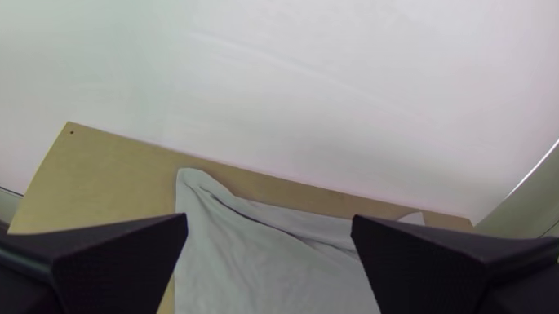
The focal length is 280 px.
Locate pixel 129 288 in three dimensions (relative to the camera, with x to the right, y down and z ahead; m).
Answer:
(-0.040, 0.036, 0.063)

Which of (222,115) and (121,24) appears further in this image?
(222,115)

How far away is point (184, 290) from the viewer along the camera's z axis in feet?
1.15

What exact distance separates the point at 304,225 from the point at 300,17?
1.214 feet

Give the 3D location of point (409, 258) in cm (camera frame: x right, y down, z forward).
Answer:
(3.7, 2.9, 7.0)

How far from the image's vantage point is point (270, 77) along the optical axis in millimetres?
447

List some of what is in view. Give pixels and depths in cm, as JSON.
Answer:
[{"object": "shirt", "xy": [263, 292], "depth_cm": 40.2}]

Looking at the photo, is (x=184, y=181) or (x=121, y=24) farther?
(x=184, y=181)

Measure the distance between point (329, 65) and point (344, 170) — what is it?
26.0 centimetres

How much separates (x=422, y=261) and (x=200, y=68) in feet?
1.40

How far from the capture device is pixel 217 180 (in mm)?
516

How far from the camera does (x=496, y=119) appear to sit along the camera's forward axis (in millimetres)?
574

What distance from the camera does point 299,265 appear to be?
0.46m

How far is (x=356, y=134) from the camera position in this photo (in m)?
0.55

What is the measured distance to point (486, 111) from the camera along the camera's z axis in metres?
0.55

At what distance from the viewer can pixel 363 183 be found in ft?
2.17

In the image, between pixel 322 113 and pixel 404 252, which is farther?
pixel 322 113

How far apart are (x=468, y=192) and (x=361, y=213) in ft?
1.54
